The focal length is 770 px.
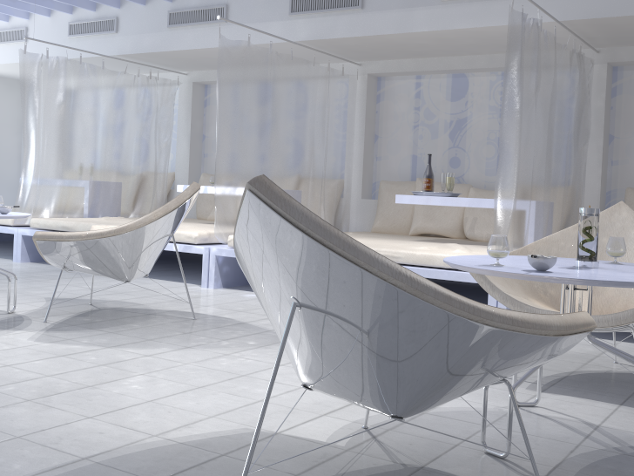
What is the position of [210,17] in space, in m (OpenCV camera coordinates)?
(-0.96, -1.99, 6.95)

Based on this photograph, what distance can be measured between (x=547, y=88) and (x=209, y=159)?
4.52m

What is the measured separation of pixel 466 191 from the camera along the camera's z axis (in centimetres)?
666

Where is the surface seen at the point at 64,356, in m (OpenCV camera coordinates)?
(-1.05, 0.49, 3.27)

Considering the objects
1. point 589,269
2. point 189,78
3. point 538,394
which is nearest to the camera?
point 589,269

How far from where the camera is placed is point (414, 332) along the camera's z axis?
1641 millimetres

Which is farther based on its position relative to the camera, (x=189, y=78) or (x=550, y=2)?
(x=189, y=78)

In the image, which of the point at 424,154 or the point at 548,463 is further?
the point at 424,154

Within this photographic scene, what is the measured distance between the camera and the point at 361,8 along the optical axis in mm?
6080

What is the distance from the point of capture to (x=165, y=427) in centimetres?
236

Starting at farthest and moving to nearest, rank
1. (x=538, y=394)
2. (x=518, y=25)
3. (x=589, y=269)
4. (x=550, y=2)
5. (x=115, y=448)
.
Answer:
(x=550, y=2), (x=518, y=25), (x=538, y=394), (x=589, y=269), (x=115, y=448)

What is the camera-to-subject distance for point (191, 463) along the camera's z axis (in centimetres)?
206

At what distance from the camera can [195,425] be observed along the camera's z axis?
240 centimetres

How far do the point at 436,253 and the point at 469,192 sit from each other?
6.59 ft

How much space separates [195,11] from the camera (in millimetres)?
7037

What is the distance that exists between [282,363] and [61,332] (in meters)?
1.18

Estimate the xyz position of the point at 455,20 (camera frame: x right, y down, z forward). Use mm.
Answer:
(1027, -1616, 5658)

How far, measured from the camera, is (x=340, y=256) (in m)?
1.62

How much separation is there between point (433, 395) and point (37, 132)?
19.7 ft

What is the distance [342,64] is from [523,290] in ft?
13.6

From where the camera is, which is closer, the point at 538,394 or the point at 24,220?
the point at 538,394

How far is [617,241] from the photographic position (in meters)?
2.58

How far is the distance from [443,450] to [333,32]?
4.62m
